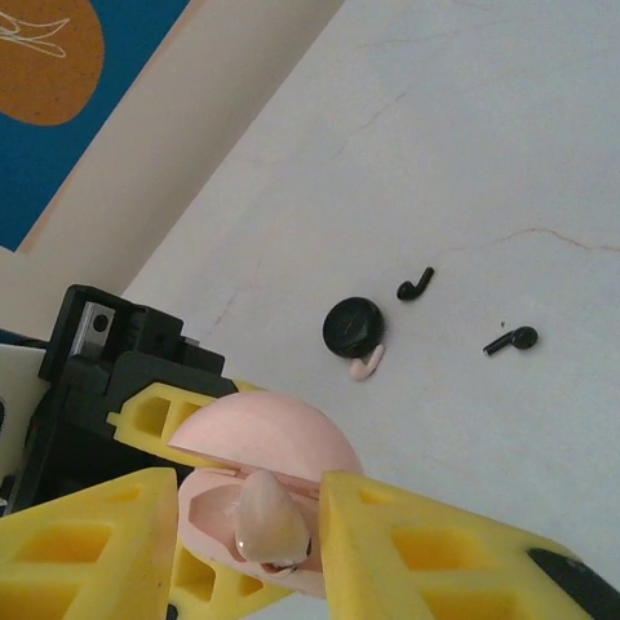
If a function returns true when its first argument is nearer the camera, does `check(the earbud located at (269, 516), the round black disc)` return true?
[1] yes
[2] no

[1]

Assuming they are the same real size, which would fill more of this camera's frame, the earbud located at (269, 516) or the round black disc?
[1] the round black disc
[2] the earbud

[2]

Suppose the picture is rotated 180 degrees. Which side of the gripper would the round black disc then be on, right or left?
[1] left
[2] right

[1]

